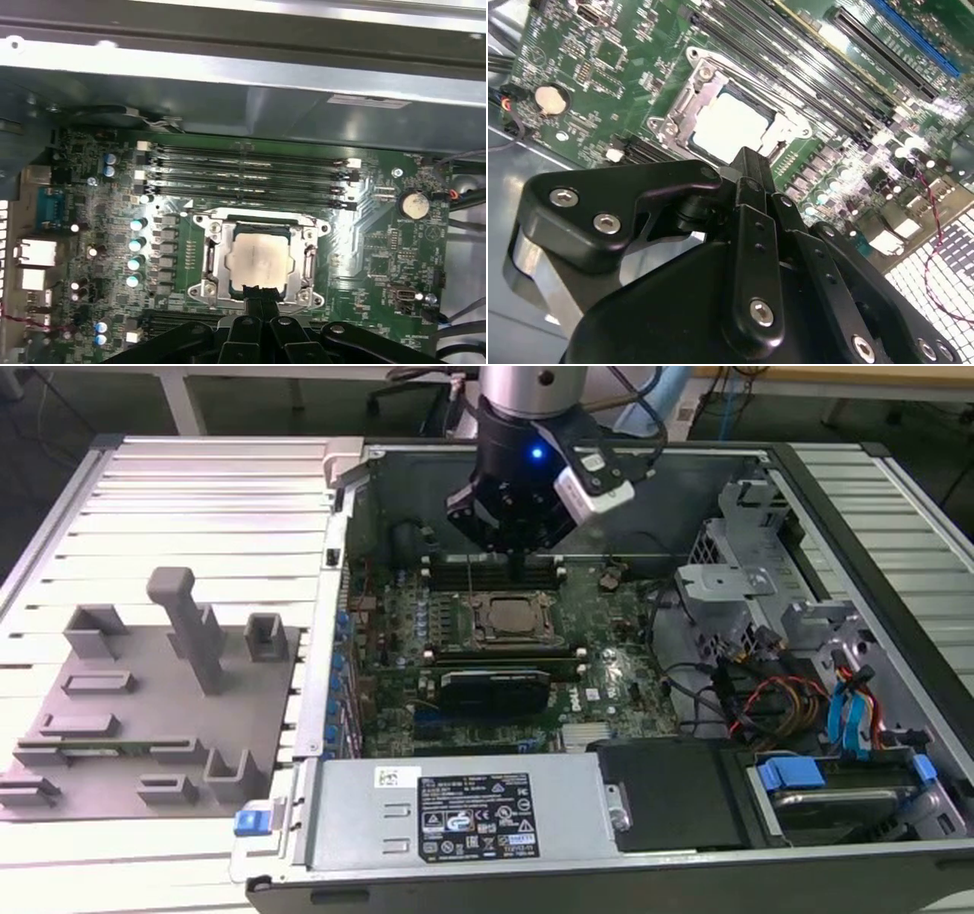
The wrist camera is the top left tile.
Judging from the image, how far is the green motherboard at [99, 228] from the cpu at [259, 259]?
0.124 metres.
Measured from the camera, is the cpu at [259, 259] farther than the point at [148, 61]? Return a boolean.
True
What's the distance to the green motherboard at [99, 228] from the camera position?
0.228 metres.
how far the point at [317, 320] from the point at [151, 251]
0.138 metres.
Give me the depth of the point at [75, 286].
0.216 metres.
Please tell me the depth of the point at [42, 326] as seen from the camera.
0.213 metres.
Camera distance of the point at [151, 251]?
0.229 metres.
